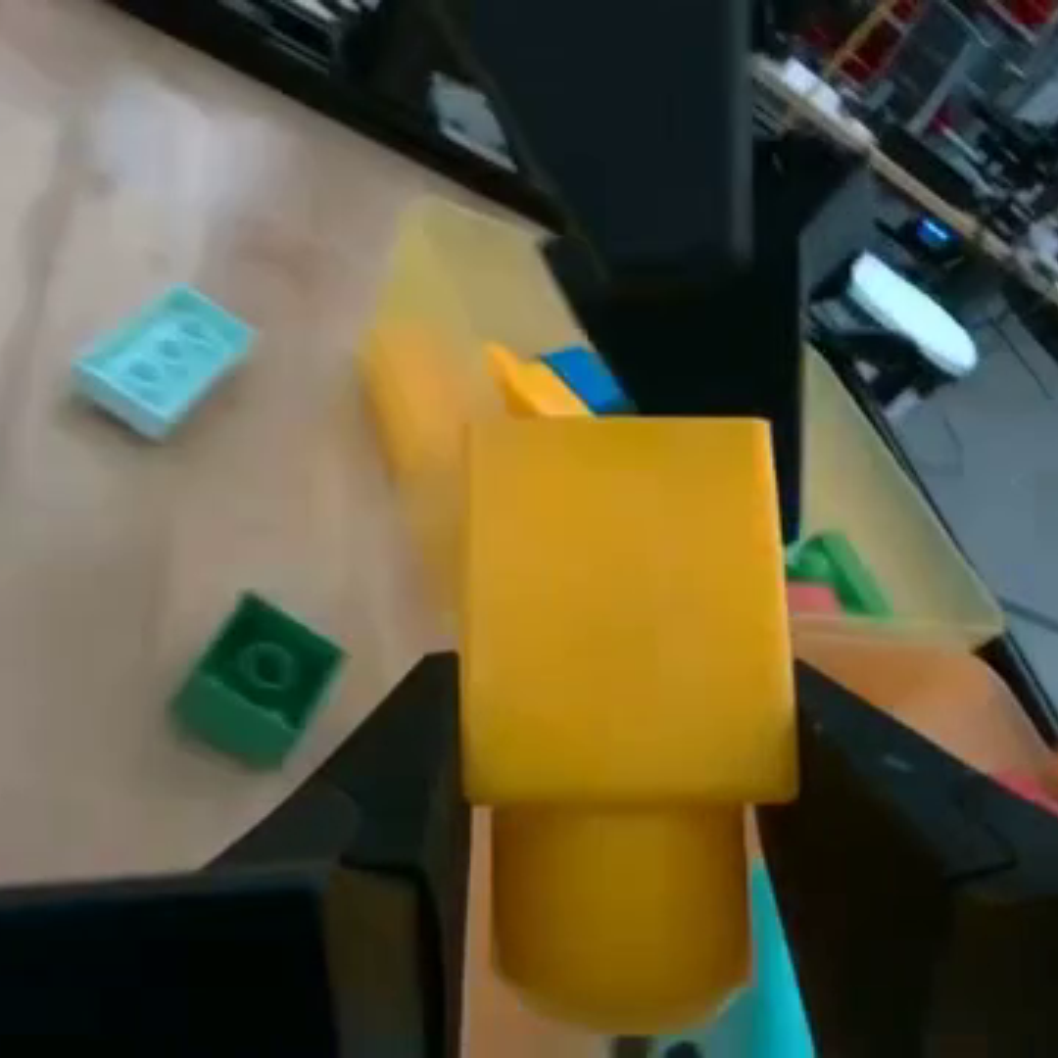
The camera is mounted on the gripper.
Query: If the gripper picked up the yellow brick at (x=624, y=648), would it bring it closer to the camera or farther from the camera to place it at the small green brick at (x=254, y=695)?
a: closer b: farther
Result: b
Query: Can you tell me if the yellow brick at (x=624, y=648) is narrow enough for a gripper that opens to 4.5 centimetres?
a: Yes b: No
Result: a
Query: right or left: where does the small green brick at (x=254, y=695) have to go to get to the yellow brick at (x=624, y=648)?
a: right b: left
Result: a
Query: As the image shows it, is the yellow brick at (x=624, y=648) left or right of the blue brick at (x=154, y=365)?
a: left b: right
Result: b
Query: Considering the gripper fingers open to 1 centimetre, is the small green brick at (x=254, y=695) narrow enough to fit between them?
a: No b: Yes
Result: a
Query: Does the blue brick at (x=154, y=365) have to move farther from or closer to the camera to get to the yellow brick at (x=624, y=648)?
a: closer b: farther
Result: a
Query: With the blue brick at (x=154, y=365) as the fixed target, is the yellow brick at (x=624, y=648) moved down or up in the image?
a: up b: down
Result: a
